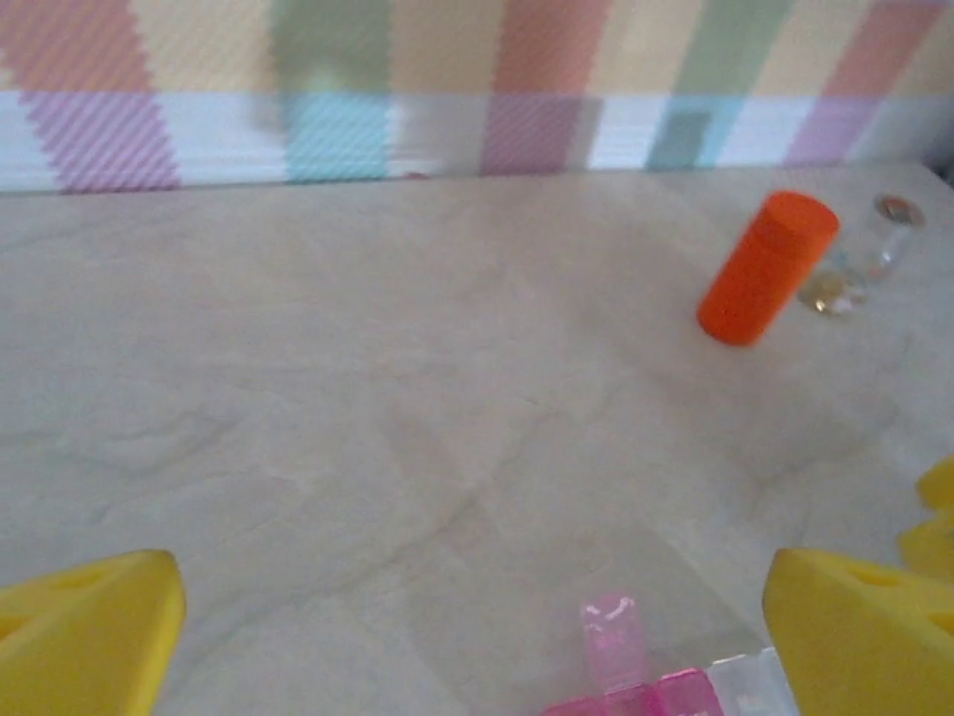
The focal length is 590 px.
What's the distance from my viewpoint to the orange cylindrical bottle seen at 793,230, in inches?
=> 14.8in
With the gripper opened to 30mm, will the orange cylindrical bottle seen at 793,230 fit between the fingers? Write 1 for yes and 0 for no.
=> 0
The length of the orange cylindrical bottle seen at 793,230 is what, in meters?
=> 0.116m
